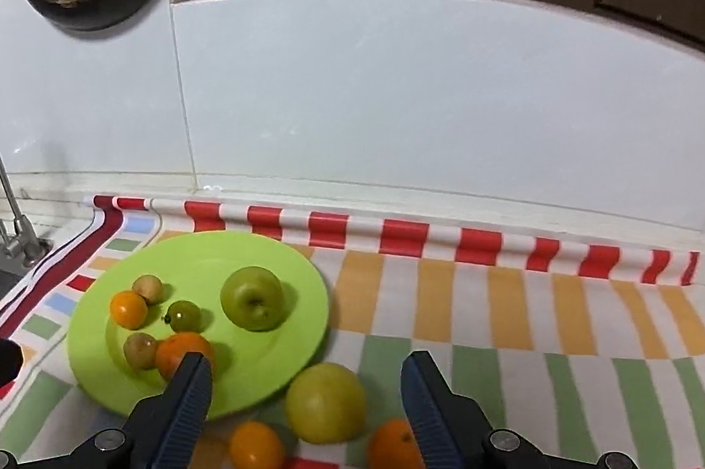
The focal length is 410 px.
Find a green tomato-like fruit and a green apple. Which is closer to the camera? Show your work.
Green tomato-like fruit: pixel (325, 397), depth ≈ 22.5 cm
Green apple: pixel (253, 300), depth ≈ 30.2 cm
Depths: 22.5 < 30.2
Closer: green tomato-like fruit
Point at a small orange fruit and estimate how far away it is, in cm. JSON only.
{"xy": [395, 461], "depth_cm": 20.3}
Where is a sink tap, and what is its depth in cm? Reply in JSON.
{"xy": [25, 242], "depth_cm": 43.2}
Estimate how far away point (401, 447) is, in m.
0.205
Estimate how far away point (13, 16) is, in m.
0.361
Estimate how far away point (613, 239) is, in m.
0.341
